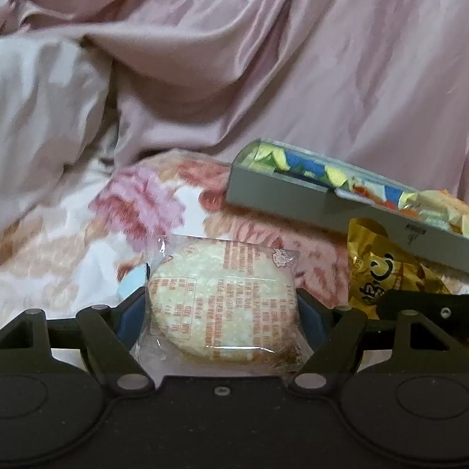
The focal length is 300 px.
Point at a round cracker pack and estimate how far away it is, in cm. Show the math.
Location: (222, 299)
Edge pixels: (149, 294), (296, 306)
Size in the image = √((296 − 149)² + (306 − 294)²) = 147 px
True size ≈ 6.4 cm
Depth = focal length × true size / size in the image = 300 × 6.4 / 147 = 13.1 cm
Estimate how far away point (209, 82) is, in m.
0.393
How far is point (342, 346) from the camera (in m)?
0.072
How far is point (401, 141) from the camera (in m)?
0.514
